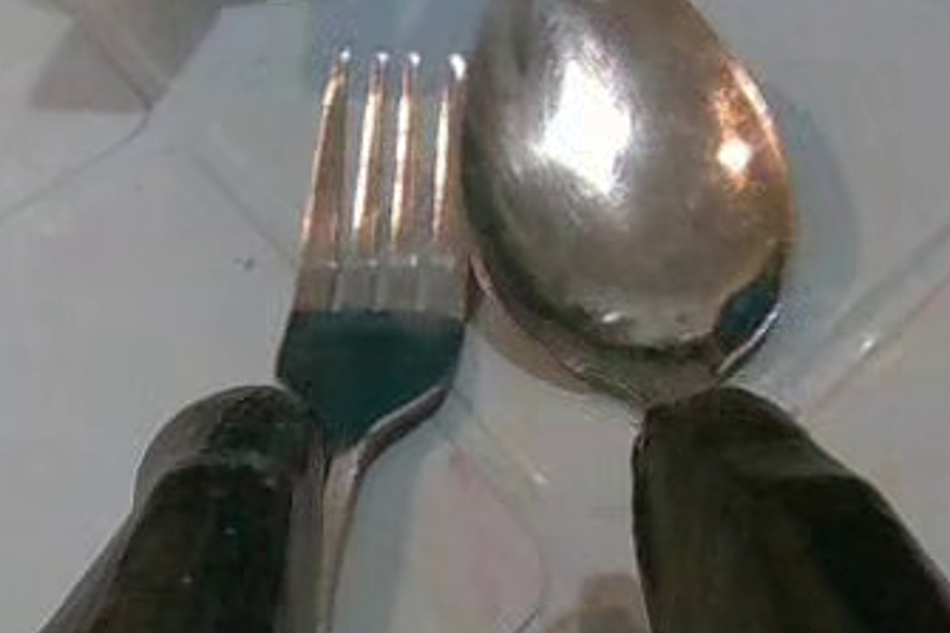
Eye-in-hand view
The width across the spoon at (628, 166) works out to 4 centimeters.
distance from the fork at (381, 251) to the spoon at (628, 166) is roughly 3 centimeters
